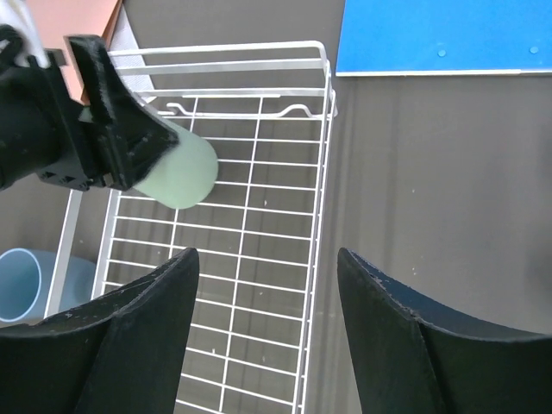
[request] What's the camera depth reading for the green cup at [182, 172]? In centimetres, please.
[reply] The depth is 34.9 centimeters.
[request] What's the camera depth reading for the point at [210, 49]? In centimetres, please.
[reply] The depth is 30.5 centimeters.
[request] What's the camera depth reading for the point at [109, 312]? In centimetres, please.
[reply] The depth is 7.9 centimeters.
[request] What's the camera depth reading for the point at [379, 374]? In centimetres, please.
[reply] The depth is 9.3 centimeters.
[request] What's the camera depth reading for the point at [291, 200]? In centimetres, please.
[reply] The depth is 40.1 centimeters.
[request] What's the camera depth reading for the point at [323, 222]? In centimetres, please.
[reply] The depth is 38.6 centimeters.
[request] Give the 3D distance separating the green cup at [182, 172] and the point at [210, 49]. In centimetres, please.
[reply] Straight line: 12.2 centimeters.
